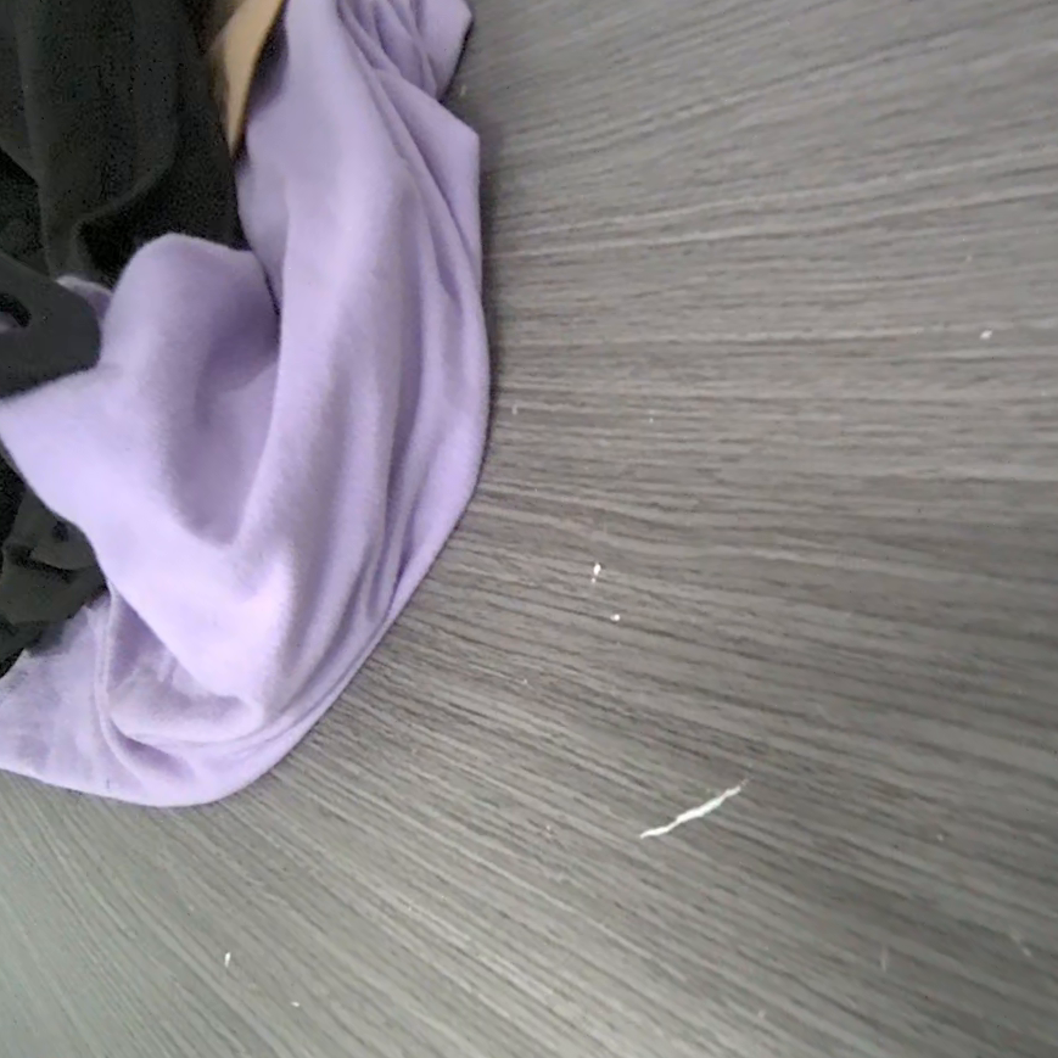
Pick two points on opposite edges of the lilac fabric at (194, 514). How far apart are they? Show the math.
Physical span ≈ 29.9 cm
Edge pixels: (43, 782), (473, 21)
Apparent span = √((473 − 43)² + (782 − 21)²) = 874 px
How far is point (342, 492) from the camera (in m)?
0.20
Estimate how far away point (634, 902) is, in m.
0.16
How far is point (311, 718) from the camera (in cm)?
23.1
